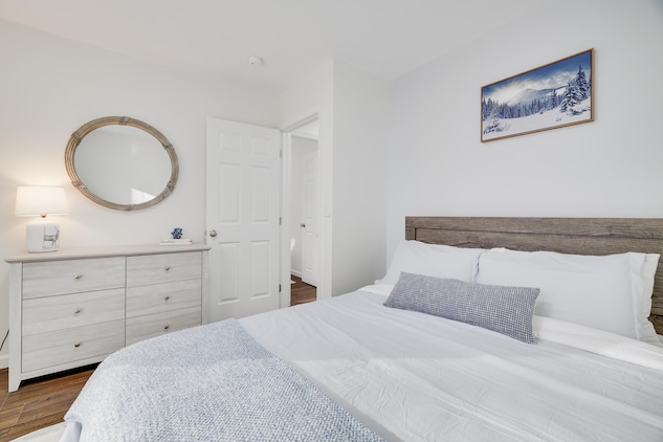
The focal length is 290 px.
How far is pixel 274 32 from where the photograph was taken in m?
2.15

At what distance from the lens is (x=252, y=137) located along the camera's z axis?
3.06m

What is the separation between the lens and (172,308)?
7.64 feet

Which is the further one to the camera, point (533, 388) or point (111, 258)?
point (111, 258)

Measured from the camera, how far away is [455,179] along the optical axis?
233cm

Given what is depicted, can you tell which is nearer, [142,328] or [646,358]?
[646,358]

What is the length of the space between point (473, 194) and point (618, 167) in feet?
2.62

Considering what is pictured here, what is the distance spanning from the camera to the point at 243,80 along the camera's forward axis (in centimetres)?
292

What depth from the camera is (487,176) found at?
2.13 m

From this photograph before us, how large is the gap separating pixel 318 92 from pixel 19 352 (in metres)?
2.87

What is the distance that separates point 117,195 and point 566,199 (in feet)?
11.0

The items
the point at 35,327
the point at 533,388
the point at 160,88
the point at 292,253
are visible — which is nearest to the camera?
the point at 533,388

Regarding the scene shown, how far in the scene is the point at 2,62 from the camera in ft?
6.80

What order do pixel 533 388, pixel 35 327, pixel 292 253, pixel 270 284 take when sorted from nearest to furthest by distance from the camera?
1. pixel 533 388
2. pixel 35 327
3. pixel 270 284
4. pixel 292 253

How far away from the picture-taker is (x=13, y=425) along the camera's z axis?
1.54m

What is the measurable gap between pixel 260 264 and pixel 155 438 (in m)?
2.47

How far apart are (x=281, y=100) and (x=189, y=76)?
95 centimetres

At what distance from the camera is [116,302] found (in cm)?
211

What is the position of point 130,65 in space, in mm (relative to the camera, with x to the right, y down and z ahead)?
(-1758, -1359, 2515)

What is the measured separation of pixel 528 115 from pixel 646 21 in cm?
63

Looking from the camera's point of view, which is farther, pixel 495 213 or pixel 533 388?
pixel 495 213

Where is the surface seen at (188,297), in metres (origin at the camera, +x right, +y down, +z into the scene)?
(-1.20, 0.64, 2.40)

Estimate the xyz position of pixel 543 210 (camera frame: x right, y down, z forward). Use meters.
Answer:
(1.36, -0.07, 1.84)
